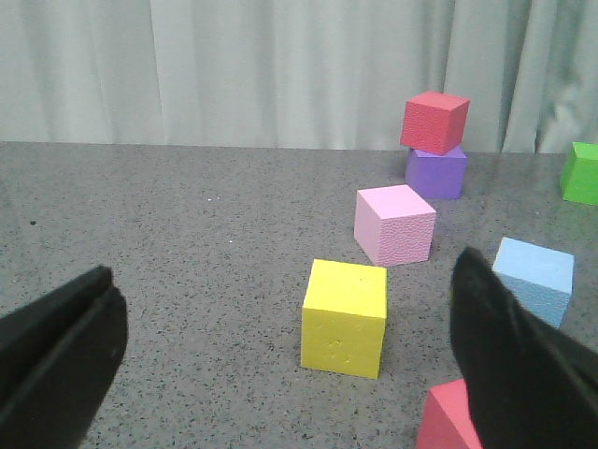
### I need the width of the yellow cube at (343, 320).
I'd estimate 5.9 cm.

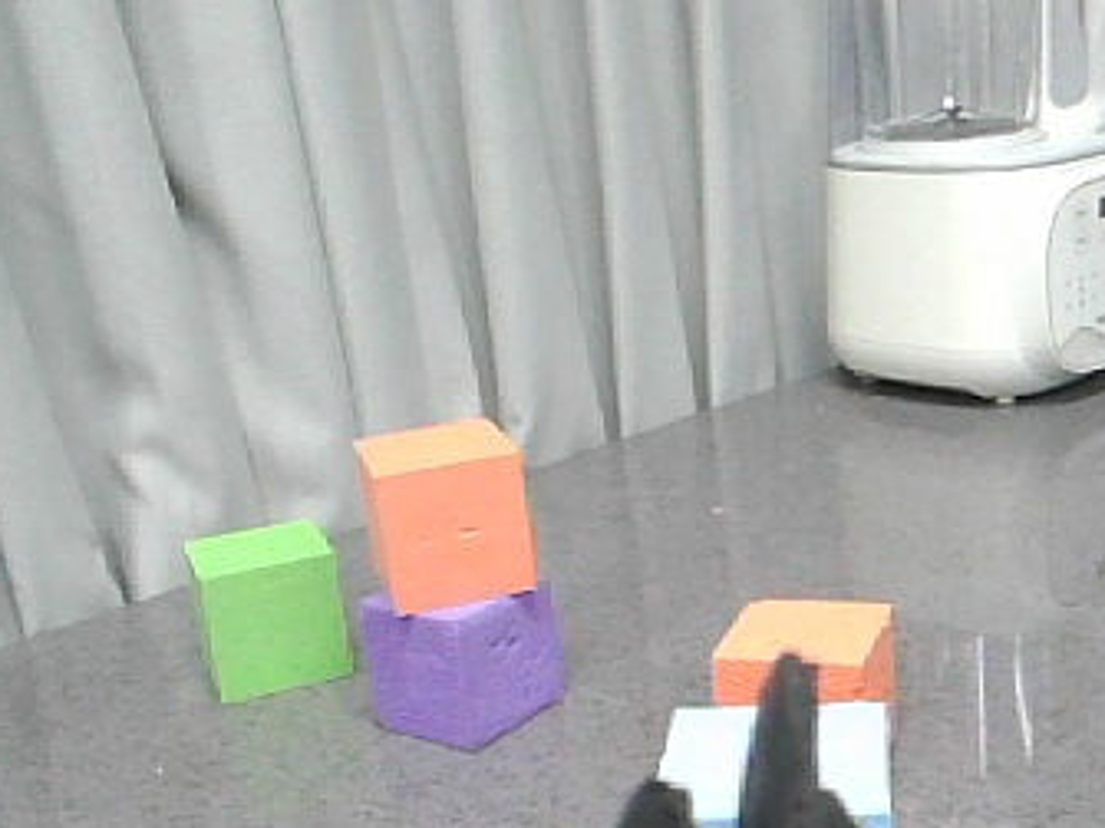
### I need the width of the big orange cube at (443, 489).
I'd estimate 6.4 cm.

